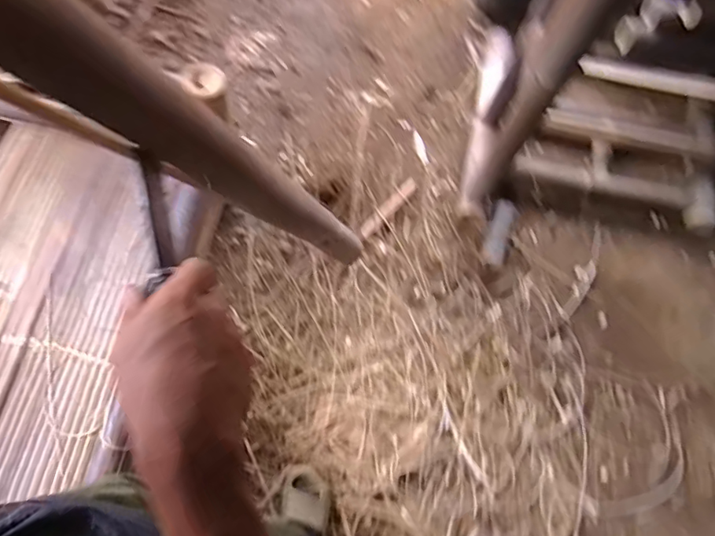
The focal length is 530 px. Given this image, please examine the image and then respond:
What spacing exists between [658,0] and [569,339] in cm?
91.9

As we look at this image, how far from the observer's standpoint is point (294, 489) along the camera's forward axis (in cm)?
122.4

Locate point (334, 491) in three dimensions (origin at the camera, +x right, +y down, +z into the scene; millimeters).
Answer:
(-56, 535, 1263)

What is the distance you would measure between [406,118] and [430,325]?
64.4 centimetres

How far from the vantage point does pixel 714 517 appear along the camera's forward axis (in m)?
1.39

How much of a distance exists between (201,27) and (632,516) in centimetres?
180.4

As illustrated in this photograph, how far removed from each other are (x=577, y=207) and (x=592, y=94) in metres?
0.31

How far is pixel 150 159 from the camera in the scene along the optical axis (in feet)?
1.28

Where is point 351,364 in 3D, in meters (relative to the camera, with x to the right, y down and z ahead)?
(-0.015, 0.244, 1.340)

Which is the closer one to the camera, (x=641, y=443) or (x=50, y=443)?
(x=50, y=443)

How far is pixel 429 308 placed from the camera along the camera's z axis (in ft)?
4.72

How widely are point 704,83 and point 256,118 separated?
45.25 inches

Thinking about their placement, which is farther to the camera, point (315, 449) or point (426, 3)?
point (426, 3)

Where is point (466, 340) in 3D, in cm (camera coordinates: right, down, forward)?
(28.6, 19.3, 142.4)

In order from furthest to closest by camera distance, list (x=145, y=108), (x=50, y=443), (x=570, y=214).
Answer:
(x=570, y=214) > (x=50, y=443) > (x=145, y=108)

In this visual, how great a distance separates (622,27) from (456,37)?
46.6 cm

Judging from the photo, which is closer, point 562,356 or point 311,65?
point 562,356

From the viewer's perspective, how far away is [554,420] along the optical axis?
4.486 feet

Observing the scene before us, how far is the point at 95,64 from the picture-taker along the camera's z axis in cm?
31.4

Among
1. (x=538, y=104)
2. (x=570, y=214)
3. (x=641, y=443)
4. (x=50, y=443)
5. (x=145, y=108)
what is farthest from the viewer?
(x=570, y=214)

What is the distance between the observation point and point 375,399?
51.17 inches

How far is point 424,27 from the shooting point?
1.74 meters

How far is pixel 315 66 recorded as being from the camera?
1664 millimetres
